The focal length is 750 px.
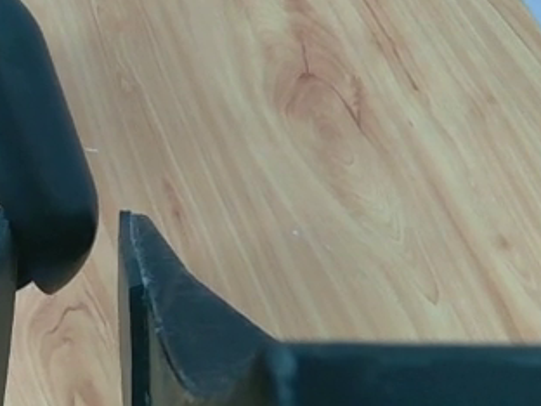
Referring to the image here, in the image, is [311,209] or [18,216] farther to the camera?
[311,209]

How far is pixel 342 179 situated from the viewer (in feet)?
1.48

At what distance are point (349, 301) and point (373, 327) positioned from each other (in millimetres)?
18

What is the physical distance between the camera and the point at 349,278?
43.0cm

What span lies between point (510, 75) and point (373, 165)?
109 mm

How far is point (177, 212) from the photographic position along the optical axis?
0.42 m

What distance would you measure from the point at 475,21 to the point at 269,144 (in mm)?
161

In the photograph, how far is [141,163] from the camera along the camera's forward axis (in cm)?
43.2

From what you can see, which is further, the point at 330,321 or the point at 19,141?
the point at 330,321

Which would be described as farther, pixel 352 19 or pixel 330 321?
pixel 352 19

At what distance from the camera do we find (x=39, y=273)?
0.443 ft

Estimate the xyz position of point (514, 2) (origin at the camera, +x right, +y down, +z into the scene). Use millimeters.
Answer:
(152, -130, 516)

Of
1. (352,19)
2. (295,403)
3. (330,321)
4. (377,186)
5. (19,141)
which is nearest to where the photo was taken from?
(295,403)

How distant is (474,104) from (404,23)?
0.219 ft

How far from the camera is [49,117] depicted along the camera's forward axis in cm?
13.2

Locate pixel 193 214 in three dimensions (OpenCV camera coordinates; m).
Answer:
(-0.044, 0.006, 0.427)

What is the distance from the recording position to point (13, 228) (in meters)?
0.13

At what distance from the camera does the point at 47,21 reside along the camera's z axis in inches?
17.88

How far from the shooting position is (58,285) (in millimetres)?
140

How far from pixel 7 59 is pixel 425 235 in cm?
34.8

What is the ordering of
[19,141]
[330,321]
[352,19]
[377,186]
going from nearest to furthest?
[19,141], [330,321], [377,186], [352,19]

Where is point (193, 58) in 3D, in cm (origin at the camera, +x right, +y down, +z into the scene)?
(-4.8, -9.0, 46.3)

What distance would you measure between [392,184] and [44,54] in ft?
1.12
